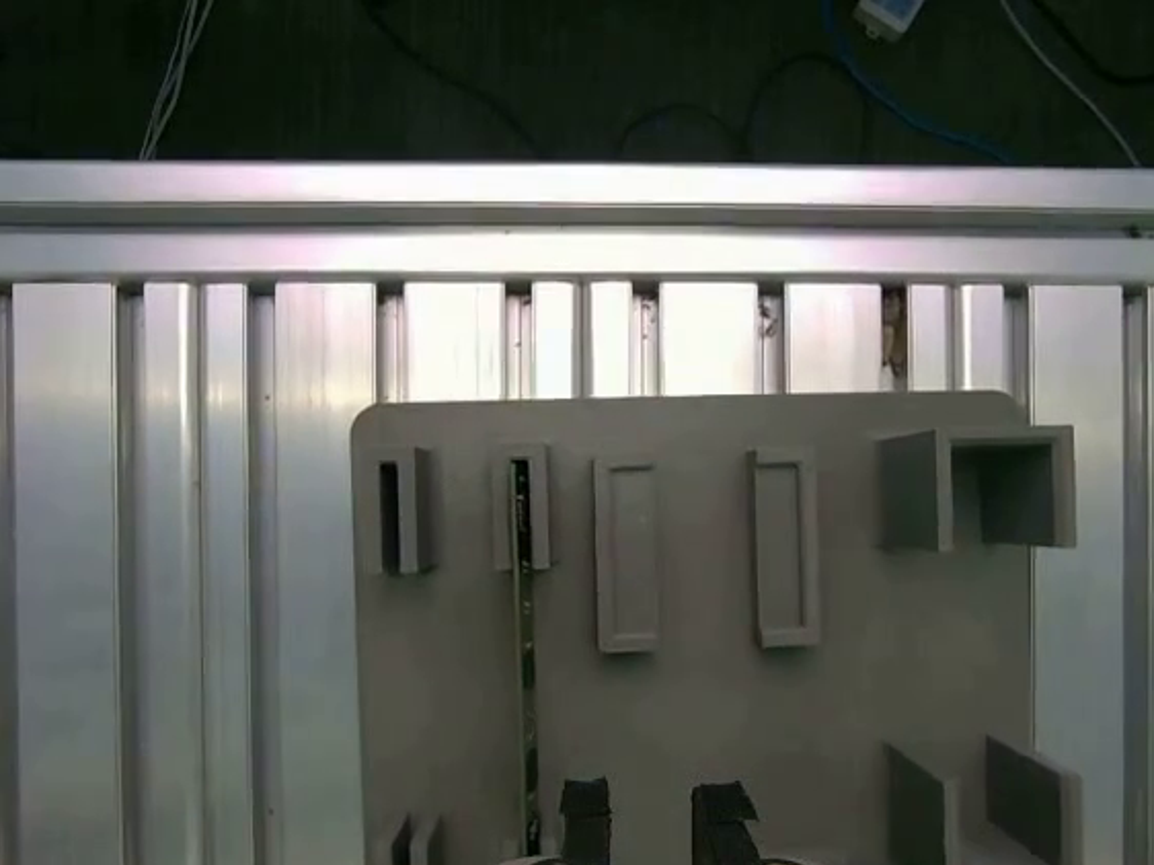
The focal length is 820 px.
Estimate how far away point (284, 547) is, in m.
0.250
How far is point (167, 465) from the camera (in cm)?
24.9
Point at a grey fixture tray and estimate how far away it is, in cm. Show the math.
Position in the image: (752, 621)
Opposite edges: (362, 696), (1029, 682)
Span in the image = sqrt((1029 - 362)^2 + (696 - 682)^2) = 667 px
True span: about 20.6 cm
Distance from the camera = focal length * true span / span in the image = 820 * 20.6 / 667 = 25.3 cm
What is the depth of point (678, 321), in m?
0.255
